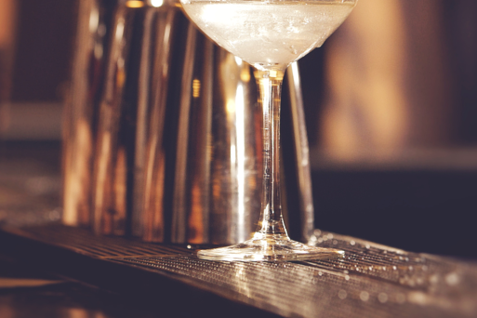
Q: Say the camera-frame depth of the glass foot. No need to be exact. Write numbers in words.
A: sixty-six centimetres
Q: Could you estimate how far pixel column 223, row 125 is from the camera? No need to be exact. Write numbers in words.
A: seventy-one centimetres
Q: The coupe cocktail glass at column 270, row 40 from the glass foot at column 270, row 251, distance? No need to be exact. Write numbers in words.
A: ten centimetres
